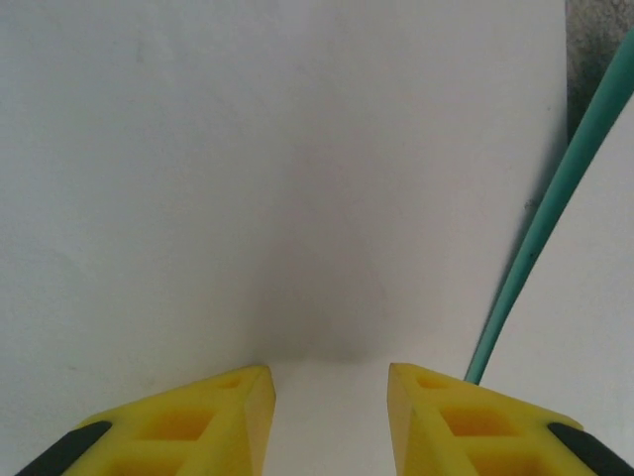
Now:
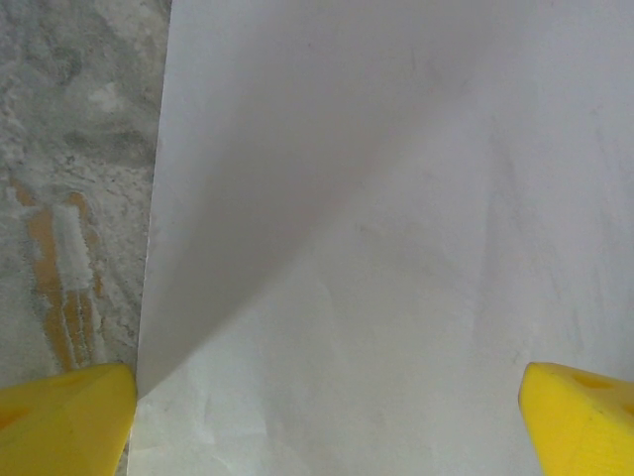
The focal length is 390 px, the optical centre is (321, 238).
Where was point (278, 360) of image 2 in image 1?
out of view
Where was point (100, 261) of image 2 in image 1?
out of view
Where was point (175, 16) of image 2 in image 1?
out of view
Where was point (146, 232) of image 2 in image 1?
out of view
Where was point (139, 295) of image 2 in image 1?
out of view
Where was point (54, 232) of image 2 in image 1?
out of view
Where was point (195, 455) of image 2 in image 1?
out of view
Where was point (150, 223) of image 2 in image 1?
out of view
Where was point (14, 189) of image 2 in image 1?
out of view
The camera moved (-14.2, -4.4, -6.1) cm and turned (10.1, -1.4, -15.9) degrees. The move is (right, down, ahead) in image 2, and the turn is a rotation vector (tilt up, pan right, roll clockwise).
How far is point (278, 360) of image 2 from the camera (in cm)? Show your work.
In image 1: out of view, so can't triangulate
Depth by eye ≈ 10.3 cm
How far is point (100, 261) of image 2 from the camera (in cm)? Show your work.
In image 1: out of view, so can't triangulate
Depth by eye ≈ 8.9 cm
